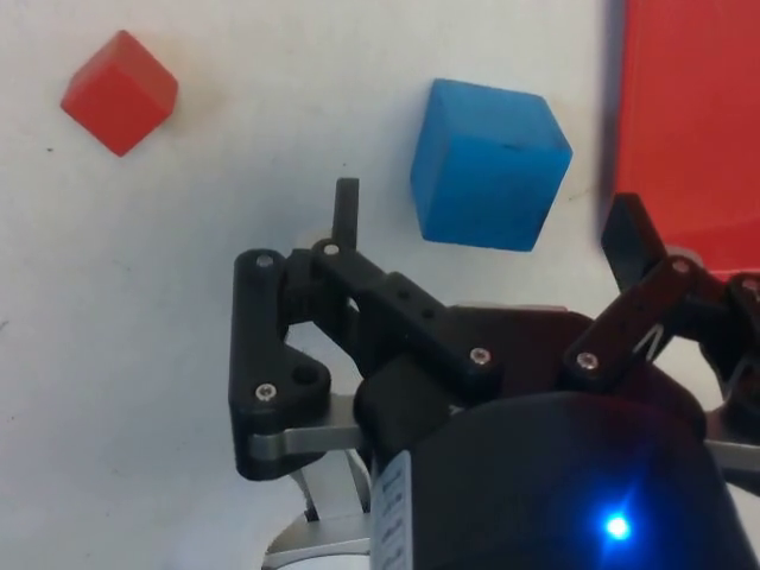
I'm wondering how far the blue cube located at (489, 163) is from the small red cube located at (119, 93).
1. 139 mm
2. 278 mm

1

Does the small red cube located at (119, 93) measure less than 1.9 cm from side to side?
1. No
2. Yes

1

